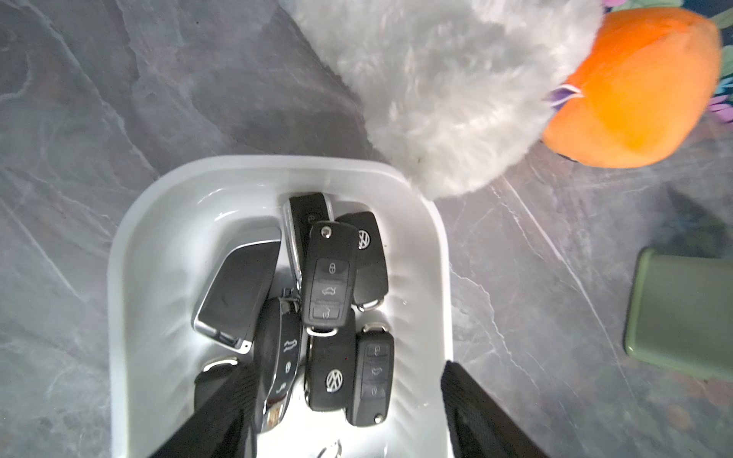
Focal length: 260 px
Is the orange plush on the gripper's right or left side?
Right

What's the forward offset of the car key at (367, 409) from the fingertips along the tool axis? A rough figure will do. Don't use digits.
Five centimetres

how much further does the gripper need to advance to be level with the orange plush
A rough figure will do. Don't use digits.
Fourteen centimetres

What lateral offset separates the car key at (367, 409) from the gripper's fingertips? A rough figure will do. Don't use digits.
Right: one centimetre

